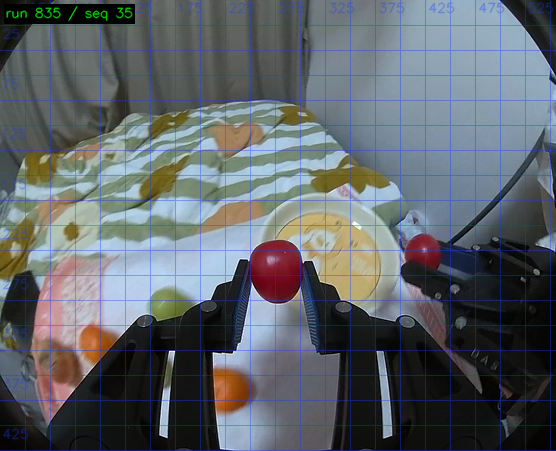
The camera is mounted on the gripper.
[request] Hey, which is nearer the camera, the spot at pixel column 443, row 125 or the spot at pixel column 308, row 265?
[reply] In the comparison between the spot at pixel column 443, row 125 and the spot at pixel column 308, row 265, the closer to the camera is the spot at pixel column 308, row 265.
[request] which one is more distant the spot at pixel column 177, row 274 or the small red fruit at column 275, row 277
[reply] Comparing how far the spot at pixel column 177, row 274 and the small red fruit at column 275, row 277 are from the camera, the farther is the spot at pixel column 177, row 274.
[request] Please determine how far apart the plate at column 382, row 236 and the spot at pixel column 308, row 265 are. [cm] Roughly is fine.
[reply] From the plate at column 382, row 236 to the spot at pixel column 308, row 265 it is 24 cm.
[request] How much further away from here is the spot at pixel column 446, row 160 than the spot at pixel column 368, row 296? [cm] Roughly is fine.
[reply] The spot at pixel column 446, row 160 is farther from the camera than the spot at pixel column 368, row 296 by 26 cm.
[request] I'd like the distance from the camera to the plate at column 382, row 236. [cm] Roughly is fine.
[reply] Measured from the camera, the plate at column 382, row 236 is 30 cm away.
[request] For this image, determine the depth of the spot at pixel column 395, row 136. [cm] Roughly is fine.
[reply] The distance from the camera to the spot at pixel column 395, row 136 is 70 cm.
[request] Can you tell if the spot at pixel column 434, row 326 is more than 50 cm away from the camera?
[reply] no
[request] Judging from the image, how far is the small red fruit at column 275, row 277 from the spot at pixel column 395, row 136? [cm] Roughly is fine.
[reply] The estimated distance from the spot at pixel column 395, row 136 to the small red fruit at column 275, row 277 is 82 cm.
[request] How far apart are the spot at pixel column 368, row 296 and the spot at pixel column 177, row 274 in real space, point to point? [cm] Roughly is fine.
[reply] Taking depth into account, the spot at pixel column 368, row 296 and the spot at pixel column 177, row 274 are 26 cm apart.
